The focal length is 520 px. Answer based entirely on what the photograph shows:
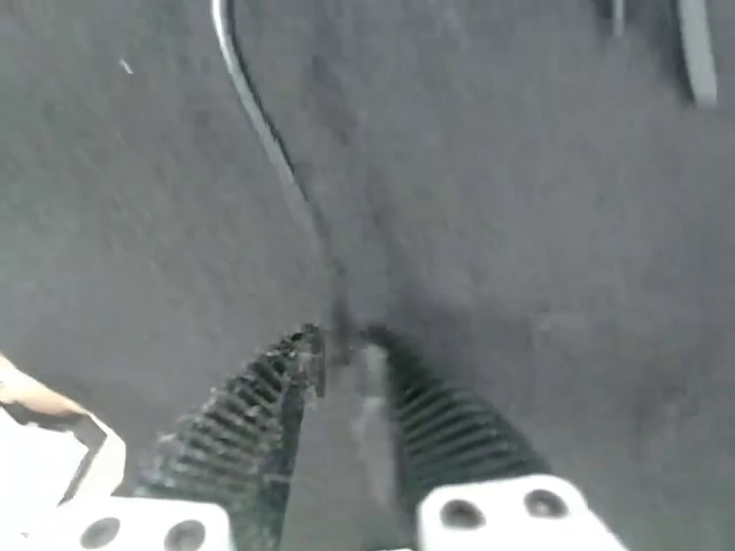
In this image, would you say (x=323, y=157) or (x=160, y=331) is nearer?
(x=323, y=157)

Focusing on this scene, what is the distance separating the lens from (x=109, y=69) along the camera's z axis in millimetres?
122

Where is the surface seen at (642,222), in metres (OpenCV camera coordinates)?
(0.062, -0.013, 0.123)

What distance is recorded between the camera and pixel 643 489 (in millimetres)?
170

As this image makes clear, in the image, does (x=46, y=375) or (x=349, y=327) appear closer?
(x=349, y=327)

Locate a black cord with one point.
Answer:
[258,127]

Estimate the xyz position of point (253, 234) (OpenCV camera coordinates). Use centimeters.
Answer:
(-3.4, -1.1, 14.0)

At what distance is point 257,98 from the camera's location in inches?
4.75

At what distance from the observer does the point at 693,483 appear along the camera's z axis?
6.51 inches

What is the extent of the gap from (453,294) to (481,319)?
11 mm

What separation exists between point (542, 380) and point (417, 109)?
86 mm

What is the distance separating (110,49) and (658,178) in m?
0.128

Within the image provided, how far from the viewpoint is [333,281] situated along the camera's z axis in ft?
0.472

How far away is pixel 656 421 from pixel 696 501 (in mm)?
41

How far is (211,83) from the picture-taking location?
4.74 inches

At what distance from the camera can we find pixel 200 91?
0.400 ft

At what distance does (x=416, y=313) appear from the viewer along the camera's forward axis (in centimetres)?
14.5

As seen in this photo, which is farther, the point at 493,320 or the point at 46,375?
the point at 46,375
